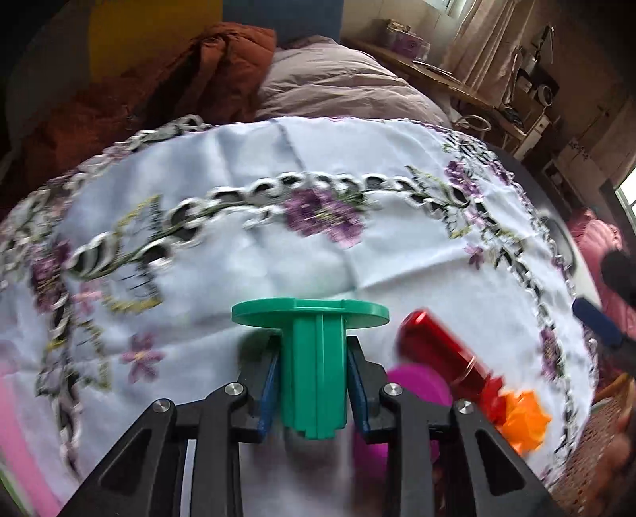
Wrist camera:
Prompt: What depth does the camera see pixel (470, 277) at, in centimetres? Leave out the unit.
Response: 18.0

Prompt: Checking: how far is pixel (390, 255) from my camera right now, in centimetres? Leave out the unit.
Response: 16.9

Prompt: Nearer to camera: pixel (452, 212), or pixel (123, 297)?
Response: pixel (123, 297)

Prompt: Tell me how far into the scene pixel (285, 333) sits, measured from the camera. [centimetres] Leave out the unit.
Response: 10.2

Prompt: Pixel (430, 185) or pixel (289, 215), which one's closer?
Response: pixel (289, 215)

